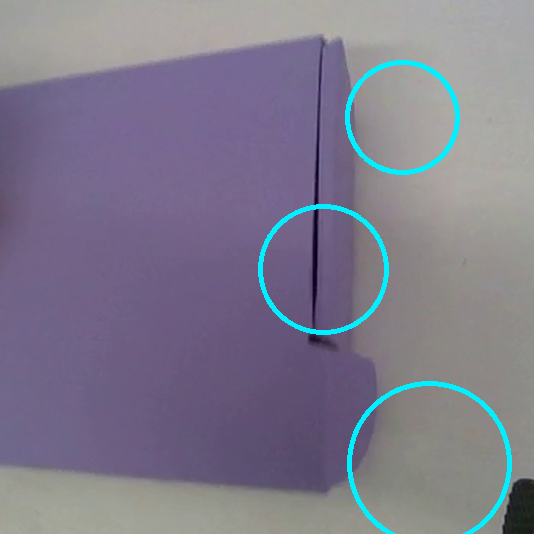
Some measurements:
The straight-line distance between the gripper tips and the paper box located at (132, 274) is 10 cm.
